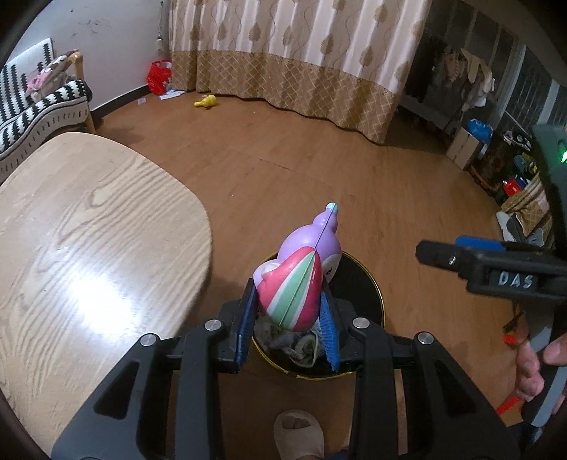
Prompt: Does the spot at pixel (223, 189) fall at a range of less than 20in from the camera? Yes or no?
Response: No

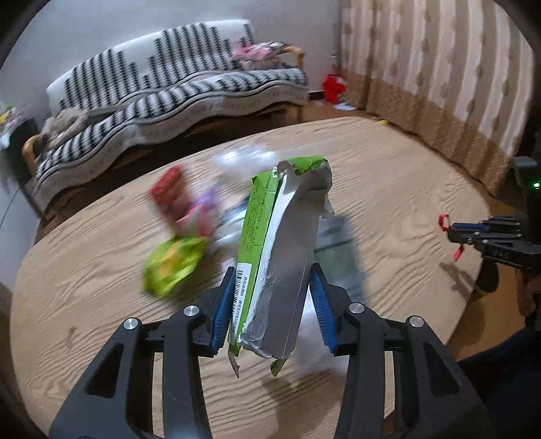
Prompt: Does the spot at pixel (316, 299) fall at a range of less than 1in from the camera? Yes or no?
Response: No

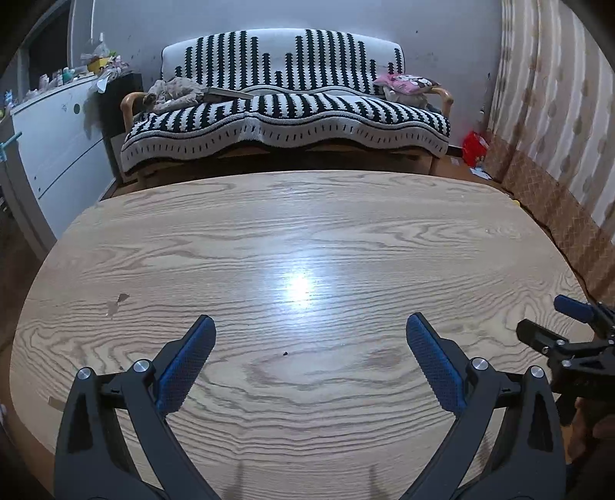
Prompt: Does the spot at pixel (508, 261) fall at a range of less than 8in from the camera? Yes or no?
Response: No

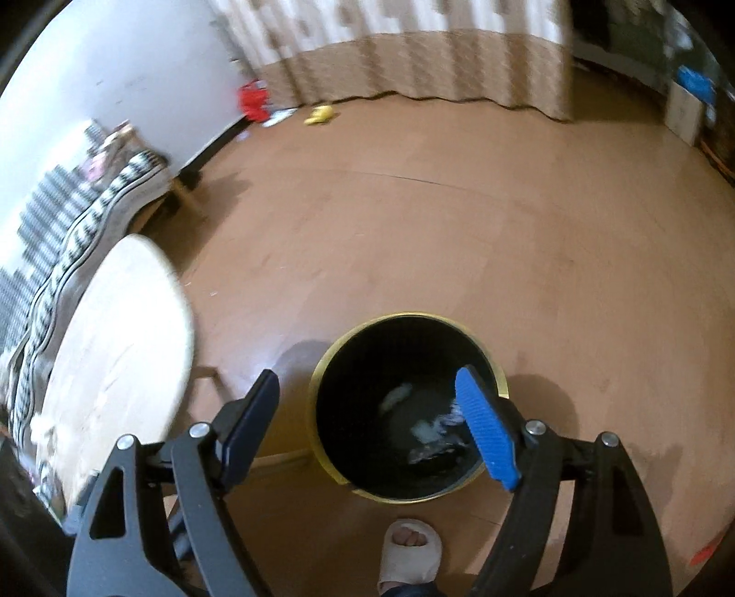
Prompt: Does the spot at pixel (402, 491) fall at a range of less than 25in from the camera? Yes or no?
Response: Yes

